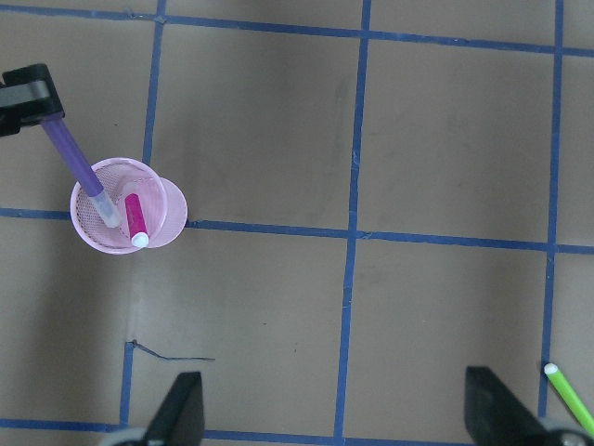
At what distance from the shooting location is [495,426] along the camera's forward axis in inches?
4.84

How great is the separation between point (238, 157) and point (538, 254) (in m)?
0.375

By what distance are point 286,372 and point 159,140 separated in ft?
1.008

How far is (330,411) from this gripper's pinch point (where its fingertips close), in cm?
37.4

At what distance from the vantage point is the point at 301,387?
0.497 meters

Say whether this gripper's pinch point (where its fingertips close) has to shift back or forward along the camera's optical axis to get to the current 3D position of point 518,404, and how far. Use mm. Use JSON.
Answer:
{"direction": "back", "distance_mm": 41}

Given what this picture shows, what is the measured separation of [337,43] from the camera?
513mm

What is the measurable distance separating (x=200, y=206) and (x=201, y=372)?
190mm

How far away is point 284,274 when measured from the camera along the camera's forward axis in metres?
0.501

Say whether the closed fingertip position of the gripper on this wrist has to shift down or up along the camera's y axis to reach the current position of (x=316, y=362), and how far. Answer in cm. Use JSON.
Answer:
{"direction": "down", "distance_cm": 10.6}

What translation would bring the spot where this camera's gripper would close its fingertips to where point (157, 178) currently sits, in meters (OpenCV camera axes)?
(-0.148, -0.099, 0.246)

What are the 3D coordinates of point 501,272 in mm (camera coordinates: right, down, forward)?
(236, 62, 509)

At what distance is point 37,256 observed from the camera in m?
0.492

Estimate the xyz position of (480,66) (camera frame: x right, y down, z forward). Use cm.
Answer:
(21.5, -18.5, 51.7)

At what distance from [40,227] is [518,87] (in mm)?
589

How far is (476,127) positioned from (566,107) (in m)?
0.115

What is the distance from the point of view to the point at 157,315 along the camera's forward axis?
0.494 m

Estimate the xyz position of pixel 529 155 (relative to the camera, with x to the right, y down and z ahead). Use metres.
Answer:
(0.273, -0.077, 0.515)

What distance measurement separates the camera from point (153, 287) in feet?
1.624

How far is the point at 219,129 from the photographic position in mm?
505

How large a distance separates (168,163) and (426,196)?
0.306 meters

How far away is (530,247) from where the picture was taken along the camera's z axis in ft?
1.677
